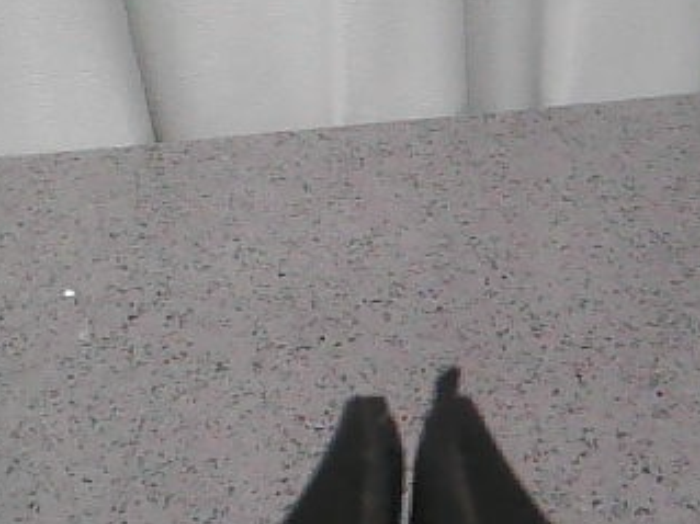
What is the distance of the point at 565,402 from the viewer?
392 mm

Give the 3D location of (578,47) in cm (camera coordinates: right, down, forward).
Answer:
(11.5, -10.8, 53.2)

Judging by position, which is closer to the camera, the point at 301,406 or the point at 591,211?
the point at 301,406

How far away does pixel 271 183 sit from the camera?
50.5 cm

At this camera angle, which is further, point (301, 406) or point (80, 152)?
point (80, 152)

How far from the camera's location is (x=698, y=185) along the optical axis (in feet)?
1.604

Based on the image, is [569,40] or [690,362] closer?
[690,362]

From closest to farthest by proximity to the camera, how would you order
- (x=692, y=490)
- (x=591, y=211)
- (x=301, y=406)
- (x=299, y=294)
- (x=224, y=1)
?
(x=692, y=490) → (x=301, y=406) → (x=299, y=294) → (x=591, y=211) → (x=224, y=1)

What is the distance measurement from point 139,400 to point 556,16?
276 mm

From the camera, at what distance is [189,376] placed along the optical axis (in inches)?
16.20

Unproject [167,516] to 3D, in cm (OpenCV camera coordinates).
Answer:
(-5.8, 8.1, 36.4)

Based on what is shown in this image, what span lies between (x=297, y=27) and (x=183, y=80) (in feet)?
0.225

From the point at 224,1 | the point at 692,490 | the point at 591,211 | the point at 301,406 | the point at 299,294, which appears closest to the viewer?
the point at 692,490

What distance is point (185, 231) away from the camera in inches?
18.90

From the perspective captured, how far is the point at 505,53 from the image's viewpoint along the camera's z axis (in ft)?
1.801

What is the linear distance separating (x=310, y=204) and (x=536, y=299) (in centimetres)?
11.6

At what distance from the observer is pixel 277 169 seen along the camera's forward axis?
1.682 feet

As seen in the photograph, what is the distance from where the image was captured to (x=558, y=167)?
1.655 feet

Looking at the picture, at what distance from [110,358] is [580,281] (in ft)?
0.616

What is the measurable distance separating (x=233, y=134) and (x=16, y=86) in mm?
103

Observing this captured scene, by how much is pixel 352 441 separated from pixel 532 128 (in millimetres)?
449

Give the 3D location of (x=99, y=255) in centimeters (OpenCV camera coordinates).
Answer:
(-10.6, -0.3, 47.0)

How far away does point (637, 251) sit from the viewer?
45.5 centimetres
